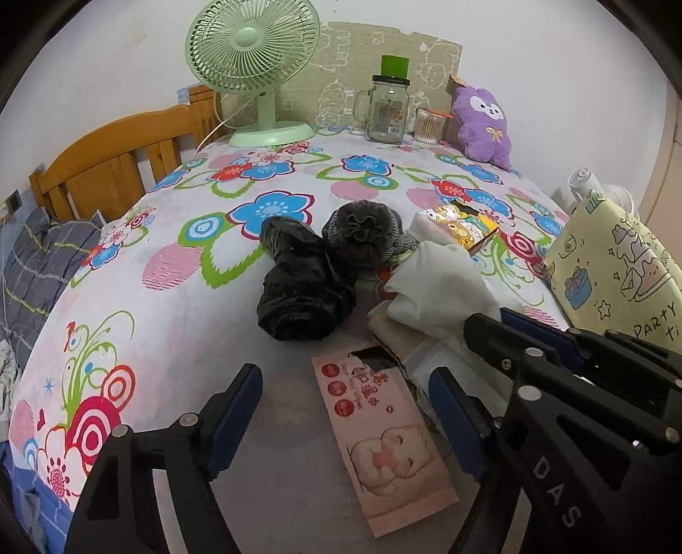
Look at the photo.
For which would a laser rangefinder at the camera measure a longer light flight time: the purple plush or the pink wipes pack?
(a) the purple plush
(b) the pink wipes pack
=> a
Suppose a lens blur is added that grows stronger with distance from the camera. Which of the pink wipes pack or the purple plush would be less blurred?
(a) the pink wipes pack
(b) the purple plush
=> a
